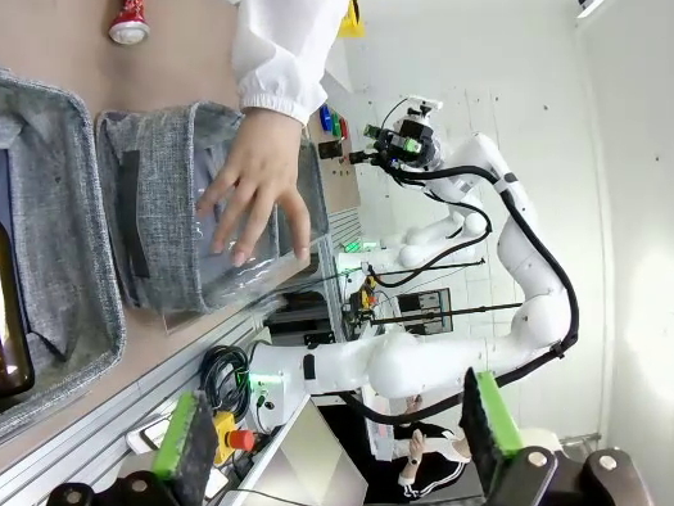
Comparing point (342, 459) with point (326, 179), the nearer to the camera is point (342, 459).
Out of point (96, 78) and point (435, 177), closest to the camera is point (96, 78).
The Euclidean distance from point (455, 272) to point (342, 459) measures 210.6 cm.
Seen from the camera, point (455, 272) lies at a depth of 315.6 cm.
